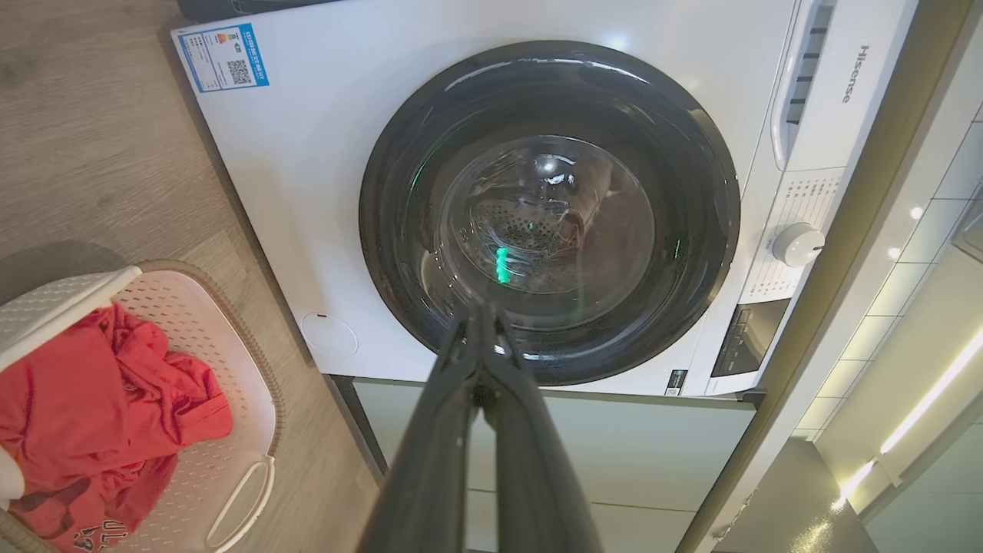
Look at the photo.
Along the viewing direction, how far away is the basket at (203,517)? Answer: The basket at (203,517) sits about 394 mm away.
Along the viewing direction, how far away is the large white washing machine at (571,158)? Answer: The large white washing machine at (571,158) sits about 448 mm away.
Along the viewing direction, how far away is the label at (223,58)? Answer: The label at (223,58) sits about 447 mm away.
Along the viewing direction, how far away is the handle at (236,534)? Answer: The handle at (236,534) sits about 387 mm away.
